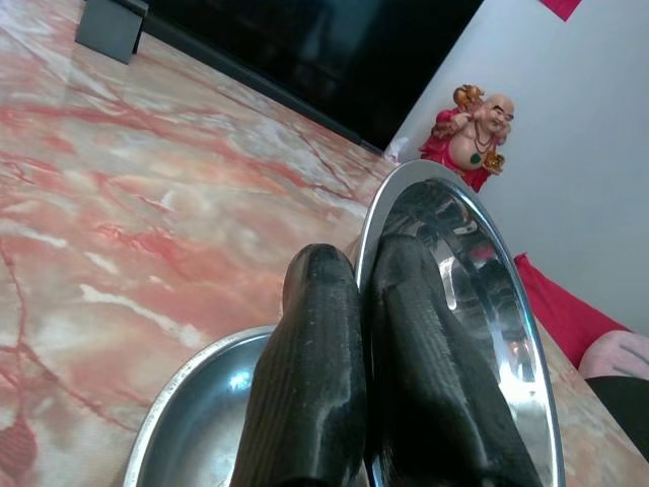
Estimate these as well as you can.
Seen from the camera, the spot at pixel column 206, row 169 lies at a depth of 41.4 cm.
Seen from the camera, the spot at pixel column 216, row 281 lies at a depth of 28.8 cm.
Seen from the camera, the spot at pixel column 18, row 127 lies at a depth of 31.0 cm.
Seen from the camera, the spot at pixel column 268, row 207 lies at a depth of 41.9 cm.
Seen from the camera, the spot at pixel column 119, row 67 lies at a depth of 52.1 cm.
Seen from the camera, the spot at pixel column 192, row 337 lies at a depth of 23.8 cm.
